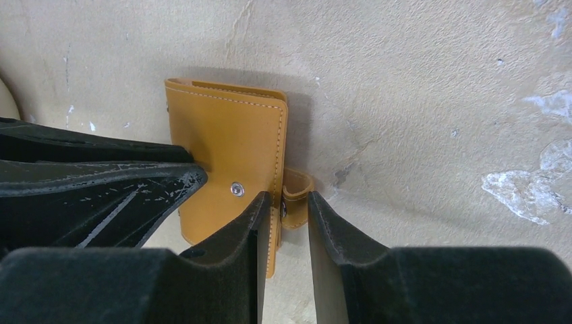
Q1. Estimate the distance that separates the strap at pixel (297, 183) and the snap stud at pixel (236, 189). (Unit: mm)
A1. It's about 34 mm.

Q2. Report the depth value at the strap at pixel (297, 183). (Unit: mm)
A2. 160 mm or so.

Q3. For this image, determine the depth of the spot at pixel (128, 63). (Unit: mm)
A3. I'd say 181 mm.

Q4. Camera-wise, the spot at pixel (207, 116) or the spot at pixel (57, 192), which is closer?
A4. The spot at pixel (57, 192), by the look of it.

